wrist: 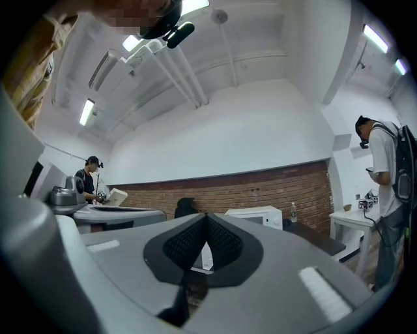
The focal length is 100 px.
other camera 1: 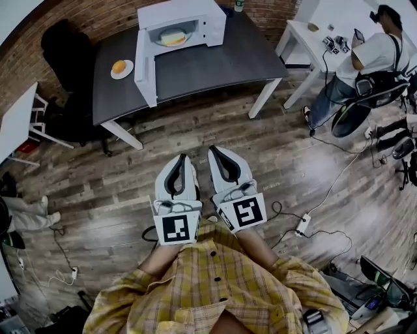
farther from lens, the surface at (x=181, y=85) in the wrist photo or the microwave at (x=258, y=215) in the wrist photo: surface at (x=181, y=85) in the wrist photo
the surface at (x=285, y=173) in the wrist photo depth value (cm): 111
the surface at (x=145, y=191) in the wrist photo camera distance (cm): 186
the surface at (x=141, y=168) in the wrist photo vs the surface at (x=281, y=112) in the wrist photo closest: surface at (x=281, y=112) in the wrist photo
